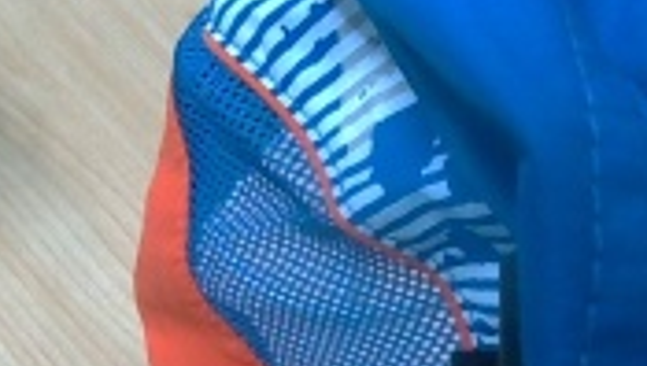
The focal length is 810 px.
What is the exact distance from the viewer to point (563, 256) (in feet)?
0.248

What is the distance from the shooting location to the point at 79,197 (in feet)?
1.313

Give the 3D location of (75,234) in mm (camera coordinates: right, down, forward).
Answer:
(-106, 24, 385)

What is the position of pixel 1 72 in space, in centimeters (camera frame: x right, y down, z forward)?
(-15.9, -5.4, 46.2)

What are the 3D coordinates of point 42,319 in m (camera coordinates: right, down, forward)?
(-0.112, 0.057, 0.357)

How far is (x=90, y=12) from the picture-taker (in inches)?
19.31

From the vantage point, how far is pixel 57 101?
1.464 ft

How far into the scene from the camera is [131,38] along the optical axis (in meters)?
0.476

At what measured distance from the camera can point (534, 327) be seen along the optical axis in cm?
7.4

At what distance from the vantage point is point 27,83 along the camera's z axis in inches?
17.94

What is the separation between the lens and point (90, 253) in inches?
14.85

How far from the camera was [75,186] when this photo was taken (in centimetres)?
40.5
